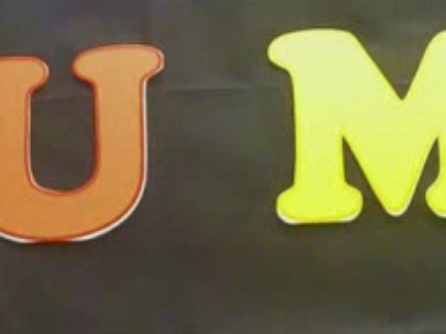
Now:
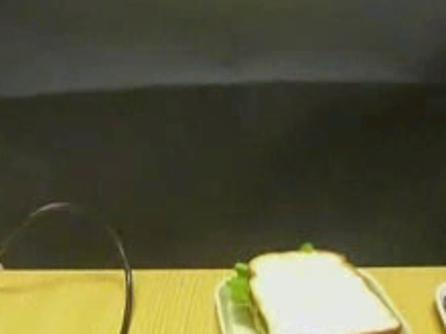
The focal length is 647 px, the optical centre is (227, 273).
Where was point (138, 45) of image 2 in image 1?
[334, 299]
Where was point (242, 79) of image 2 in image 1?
[413, 326]
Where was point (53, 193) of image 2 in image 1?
out of view
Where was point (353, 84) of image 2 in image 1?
out of view
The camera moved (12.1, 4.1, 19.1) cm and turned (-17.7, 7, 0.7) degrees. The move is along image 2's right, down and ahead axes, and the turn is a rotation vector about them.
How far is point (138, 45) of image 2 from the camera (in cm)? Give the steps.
In image 1: (334, 299)
Lens distortion: too large to triangulate
Estimated depth ≈ 58.7 cm
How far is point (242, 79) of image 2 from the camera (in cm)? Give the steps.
In image 1: (413, 326)
Lens distortion: too large to triangulate
Estimated depth ≈ 60.3 cm
